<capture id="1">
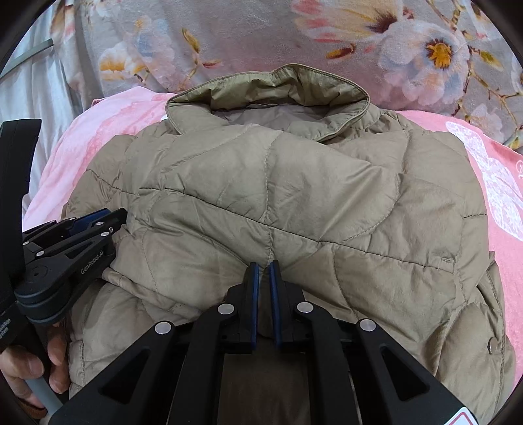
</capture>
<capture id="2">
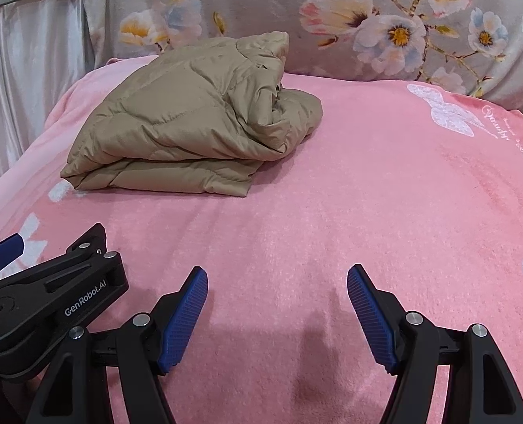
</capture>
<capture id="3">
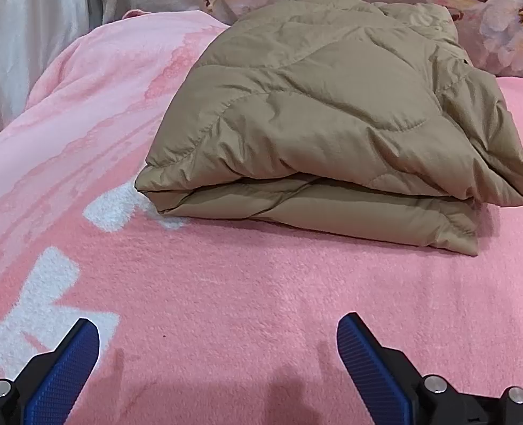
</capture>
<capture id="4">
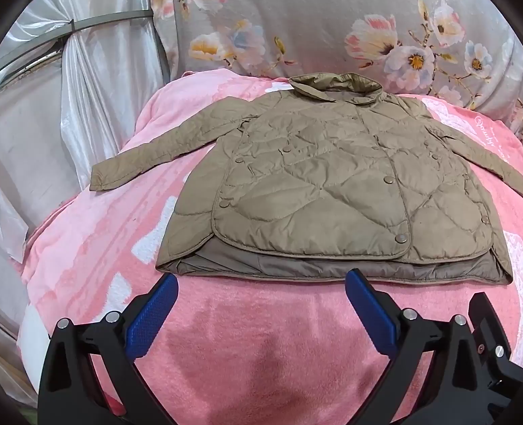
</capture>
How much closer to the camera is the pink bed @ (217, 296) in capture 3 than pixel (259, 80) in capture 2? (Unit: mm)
42 mm
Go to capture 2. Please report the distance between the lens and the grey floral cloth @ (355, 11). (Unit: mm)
388 mm
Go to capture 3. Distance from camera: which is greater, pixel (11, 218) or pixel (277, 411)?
pixel (11, 218)
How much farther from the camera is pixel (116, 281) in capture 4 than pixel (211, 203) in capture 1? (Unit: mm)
83 mm
